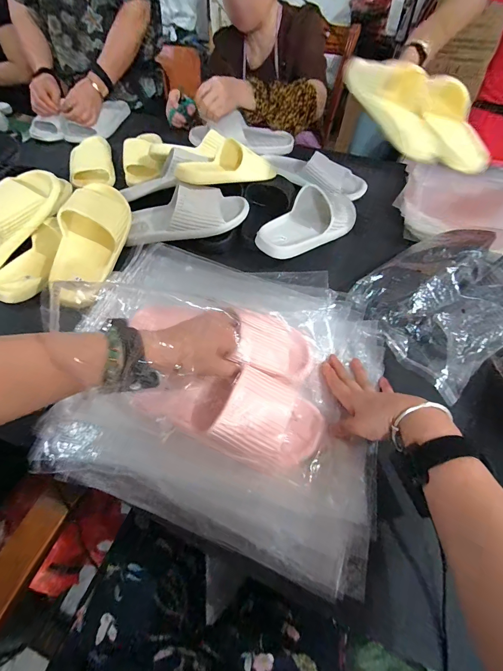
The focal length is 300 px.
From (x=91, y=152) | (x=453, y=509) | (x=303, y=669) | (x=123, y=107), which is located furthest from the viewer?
(x=123, y=107)

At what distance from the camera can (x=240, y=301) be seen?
51.3 cm

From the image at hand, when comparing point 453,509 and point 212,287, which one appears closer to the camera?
point 453,509

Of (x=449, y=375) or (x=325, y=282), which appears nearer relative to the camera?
(x=449, y=375)

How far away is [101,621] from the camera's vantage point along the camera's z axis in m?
0.412

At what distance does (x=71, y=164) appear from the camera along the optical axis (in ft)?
2.507

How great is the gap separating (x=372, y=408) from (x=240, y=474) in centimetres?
17.3

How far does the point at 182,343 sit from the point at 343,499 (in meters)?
0.255

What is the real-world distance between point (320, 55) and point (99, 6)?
24.75 inches

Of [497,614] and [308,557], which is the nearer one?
[497,614]

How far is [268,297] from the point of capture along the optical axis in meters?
0.514

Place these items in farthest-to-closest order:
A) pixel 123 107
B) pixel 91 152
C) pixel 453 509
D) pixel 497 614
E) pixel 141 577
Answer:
pixel 123 107, pixel 91 152, pixel 141 577, pixel 453 509, pixel 497 614

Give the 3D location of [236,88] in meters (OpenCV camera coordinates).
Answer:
(-0.036, -0.599, 0.740)

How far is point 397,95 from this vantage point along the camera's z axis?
53.6 centimetres

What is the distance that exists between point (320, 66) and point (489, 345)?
95.4 centimetres

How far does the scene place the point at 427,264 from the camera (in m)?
0.494

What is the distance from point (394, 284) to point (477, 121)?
0.576m

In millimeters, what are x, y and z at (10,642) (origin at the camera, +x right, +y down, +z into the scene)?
(-421, 535, 533)

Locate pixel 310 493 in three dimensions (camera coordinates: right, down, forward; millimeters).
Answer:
(67, 179, 346)

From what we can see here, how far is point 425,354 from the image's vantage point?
43.3cm

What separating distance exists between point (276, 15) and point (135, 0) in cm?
38.8

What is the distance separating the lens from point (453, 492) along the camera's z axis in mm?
266

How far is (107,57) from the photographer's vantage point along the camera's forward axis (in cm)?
87.4
